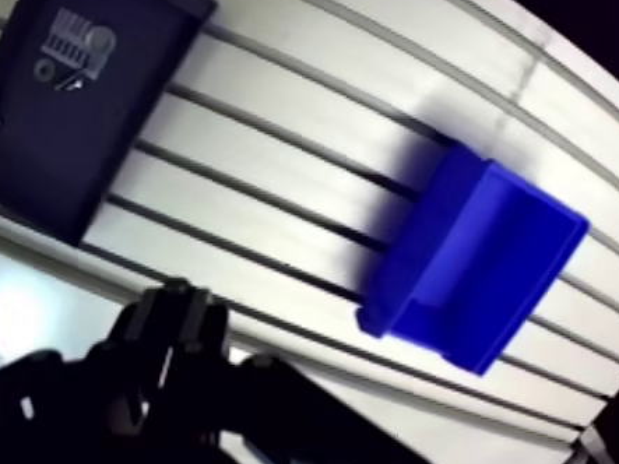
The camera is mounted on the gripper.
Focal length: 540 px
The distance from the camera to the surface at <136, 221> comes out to 0.41 m.
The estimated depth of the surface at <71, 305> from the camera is 0.42 m.
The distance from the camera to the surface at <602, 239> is 0.46 m.
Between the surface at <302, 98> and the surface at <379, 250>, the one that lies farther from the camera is the surface at <379, 250>.
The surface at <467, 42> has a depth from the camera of 0.37 m.
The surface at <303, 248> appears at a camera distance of 0.43 m.
